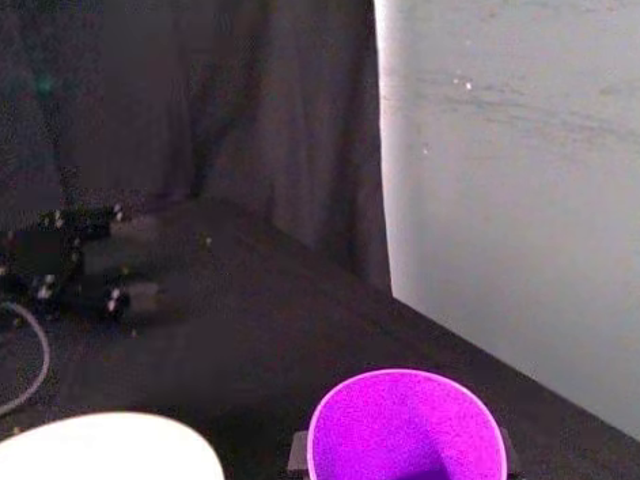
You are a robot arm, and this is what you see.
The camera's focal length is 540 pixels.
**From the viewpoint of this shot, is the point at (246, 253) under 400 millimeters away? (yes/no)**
no

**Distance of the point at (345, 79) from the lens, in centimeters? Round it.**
85 centimeters

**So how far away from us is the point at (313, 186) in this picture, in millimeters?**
936 millimeters

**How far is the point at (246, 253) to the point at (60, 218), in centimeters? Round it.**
28 centimeters

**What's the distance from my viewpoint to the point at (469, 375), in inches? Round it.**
17 inches

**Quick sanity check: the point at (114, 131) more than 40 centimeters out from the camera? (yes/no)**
yes

